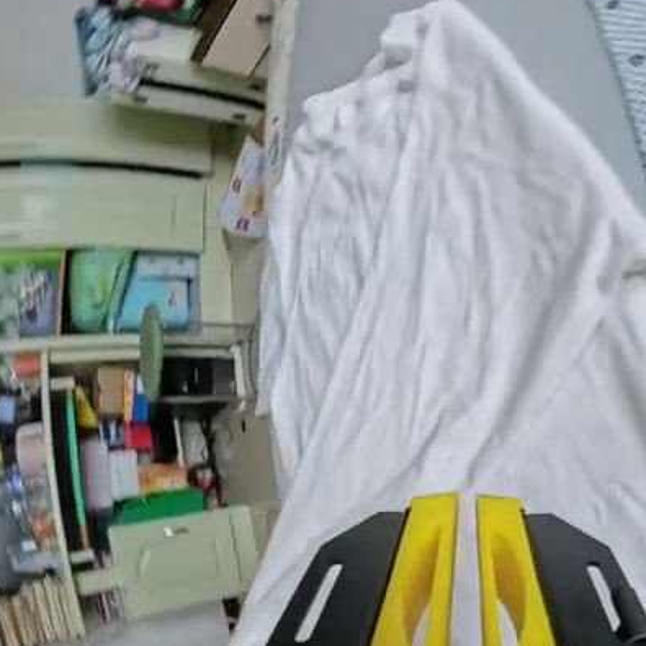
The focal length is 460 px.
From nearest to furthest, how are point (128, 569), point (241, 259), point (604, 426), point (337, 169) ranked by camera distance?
1. point (604, 426)
2. point (337, 169)
3. point (128, 569)
4. point (241, 259)

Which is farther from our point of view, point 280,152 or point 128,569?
point 128,569

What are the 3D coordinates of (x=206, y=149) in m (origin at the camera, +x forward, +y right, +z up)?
(2.419, -0.606, 0.890)

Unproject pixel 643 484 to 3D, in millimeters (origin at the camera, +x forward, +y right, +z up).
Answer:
(177, 154, -69)

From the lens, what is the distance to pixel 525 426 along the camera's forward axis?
0.243 meters

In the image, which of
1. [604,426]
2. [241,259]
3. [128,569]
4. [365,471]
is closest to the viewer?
[604,426]

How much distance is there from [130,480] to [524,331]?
2.121 meters

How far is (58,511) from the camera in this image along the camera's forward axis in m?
1.637

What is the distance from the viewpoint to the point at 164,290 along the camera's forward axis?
7.229 ft

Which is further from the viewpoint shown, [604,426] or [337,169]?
[337,169]

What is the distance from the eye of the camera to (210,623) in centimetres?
210.4

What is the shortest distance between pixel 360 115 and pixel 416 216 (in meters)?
0.181

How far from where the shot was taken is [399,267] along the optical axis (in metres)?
0.381

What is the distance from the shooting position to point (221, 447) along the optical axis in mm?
2335

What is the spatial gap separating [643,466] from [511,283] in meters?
0.136

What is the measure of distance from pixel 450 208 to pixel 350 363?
15.7cm

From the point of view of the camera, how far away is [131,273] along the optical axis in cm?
213.6

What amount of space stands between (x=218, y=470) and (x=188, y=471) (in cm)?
19.3

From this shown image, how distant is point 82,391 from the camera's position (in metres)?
2.055

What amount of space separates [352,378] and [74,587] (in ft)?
5.847

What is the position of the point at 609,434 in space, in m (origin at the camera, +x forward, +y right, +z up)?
(0.198, 0.142, -0.048)

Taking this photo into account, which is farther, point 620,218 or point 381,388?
point 381,388

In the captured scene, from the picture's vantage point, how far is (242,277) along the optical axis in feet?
7.008
